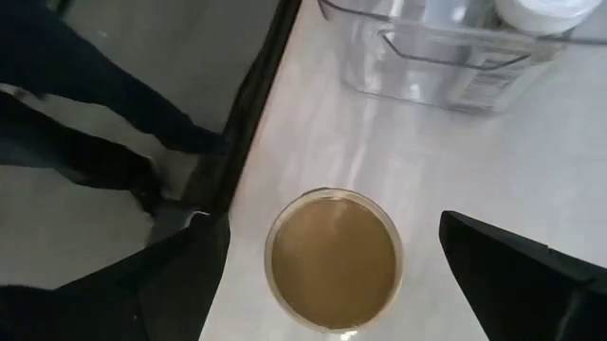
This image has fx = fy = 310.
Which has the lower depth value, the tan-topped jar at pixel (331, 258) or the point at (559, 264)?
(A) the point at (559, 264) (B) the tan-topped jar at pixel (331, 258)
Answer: A
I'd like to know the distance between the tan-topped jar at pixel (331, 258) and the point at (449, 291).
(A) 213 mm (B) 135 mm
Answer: B
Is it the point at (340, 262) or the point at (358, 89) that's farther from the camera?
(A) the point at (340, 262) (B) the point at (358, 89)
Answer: B
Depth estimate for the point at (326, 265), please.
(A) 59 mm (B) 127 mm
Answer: B
